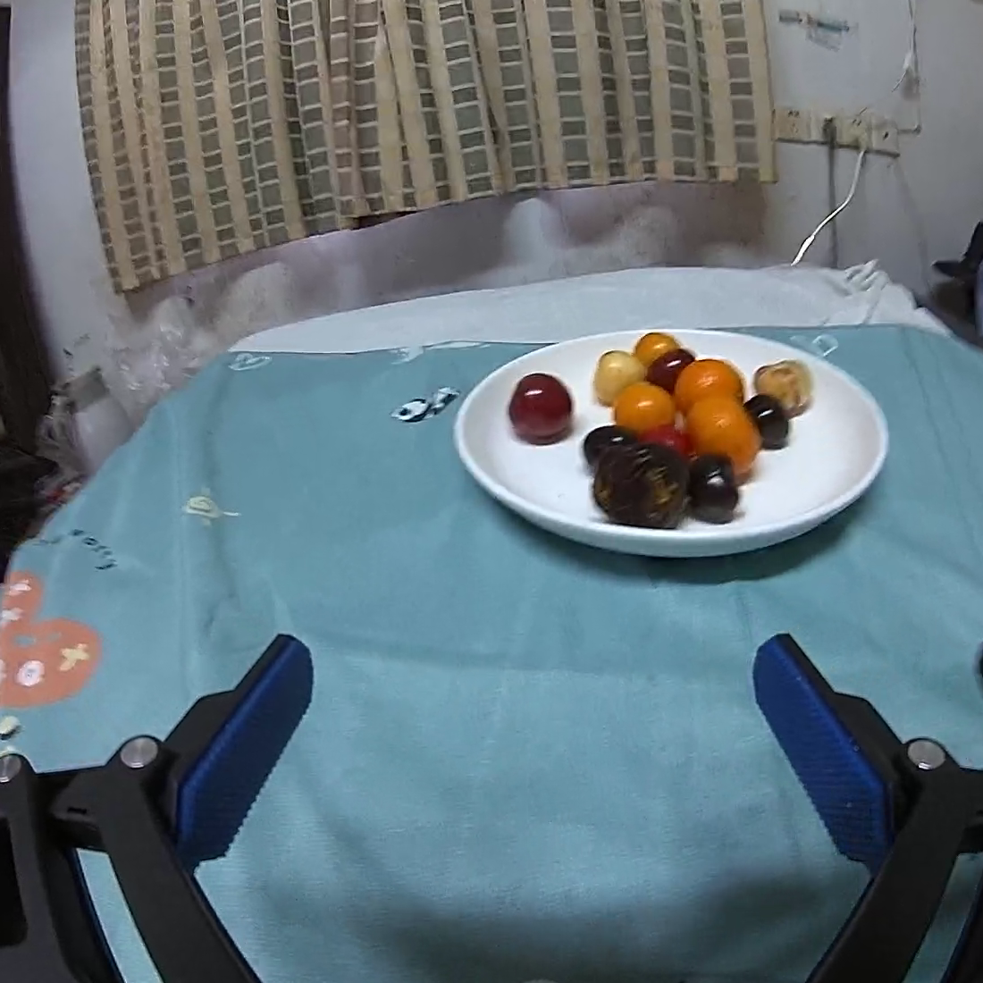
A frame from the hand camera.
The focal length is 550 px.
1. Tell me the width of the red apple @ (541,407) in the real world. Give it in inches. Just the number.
1.6
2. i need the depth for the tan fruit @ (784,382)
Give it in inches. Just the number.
12.8
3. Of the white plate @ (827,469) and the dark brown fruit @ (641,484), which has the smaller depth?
dark brown fruit
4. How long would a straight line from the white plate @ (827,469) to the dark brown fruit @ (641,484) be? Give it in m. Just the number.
0.129
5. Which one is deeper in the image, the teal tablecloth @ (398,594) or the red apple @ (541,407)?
red apple
